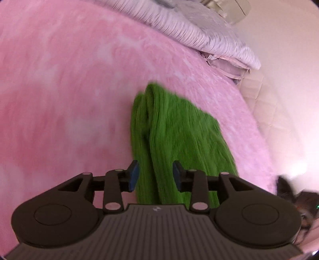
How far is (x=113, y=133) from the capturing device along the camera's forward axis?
0.20 meters

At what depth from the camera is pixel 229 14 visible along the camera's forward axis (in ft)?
3.94

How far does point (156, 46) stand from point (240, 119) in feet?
1.64

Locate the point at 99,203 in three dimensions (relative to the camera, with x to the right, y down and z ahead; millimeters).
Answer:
(-60, 78, 133)

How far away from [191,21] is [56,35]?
0.67 metres

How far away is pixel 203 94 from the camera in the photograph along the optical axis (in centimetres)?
47.5

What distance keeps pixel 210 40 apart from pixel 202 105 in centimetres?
44.5

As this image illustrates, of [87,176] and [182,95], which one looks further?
[182,95]

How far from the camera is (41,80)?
0.518 feet

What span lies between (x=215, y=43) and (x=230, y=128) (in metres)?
0.47

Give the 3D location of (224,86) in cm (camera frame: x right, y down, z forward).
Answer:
(35.9, -22.0, 71.6)

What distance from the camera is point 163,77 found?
36.2 cm

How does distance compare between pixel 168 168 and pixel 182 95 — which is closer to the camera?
pixel 168 168

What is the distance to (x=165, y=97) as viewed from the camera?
210 mm

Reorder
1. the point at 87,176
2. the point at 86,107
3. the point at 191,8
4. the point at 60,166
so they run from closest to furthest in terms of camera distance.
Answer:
the point at 87,176
the point at 60,166
the point at 86,107
the point at 191,8

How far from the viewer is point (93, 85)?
0.21 m

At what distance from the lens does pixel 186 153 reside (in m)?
0.19
